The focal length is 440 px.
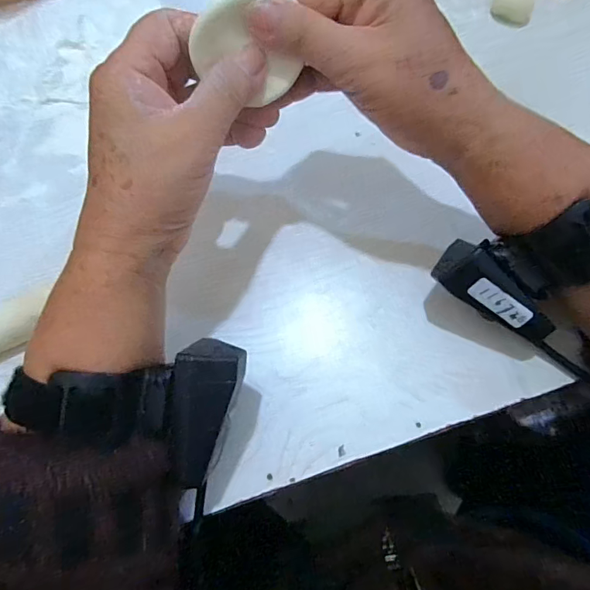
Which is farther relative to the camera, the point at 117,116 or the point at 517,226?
the point at 517,226

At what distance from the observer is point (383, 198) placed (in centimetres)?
31.8

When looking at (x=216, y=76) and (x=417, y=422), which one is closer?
(x=216, y=76)

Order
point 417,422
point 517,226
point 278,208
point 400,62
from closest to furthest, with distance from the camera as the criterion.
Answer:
point 400,62 < point 517,226 < point 417,422 < point 278,208

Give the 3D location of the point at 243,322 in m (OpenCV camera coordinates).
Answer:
(-0.034, 0.018, 0.291)

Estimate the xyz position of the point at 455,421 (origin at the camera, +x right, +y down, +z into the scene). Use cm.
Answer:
(9.8, 7.6, 26.6)

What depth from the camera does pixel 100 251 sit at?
200mm

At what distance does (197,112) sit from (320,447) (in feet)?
0.655

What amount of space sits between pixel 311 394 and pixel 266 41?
0.200m

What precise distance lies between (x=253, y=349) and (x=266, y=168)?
137 millimetres

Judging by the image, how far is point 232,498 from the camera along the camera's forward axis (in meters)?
0.263

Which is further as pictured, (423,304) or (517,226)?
(423,304)

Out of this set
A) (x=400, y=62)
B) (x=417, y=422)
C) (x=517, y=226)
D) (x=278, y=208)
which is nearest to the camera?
(x=400, y=62)

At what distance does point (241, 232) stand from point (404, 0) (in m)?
0.177

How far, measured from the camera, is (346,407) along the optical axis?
275 millimetres

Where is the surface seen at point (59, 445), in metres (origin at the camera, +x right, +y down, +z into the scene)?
(-0.099, 0.063, 0.188)

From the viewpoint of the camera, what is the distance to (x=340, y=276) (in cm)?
30.0

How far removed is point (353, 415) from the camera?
10.76 inches

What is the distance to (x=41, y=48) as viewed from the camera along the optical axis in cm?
36.4

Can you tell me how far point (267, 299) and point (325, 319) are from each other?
0.041 m

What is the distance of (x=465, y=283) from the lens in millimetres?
245

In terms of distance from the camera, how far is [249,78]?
213 mm

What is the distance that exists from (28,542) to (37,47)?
376 mm
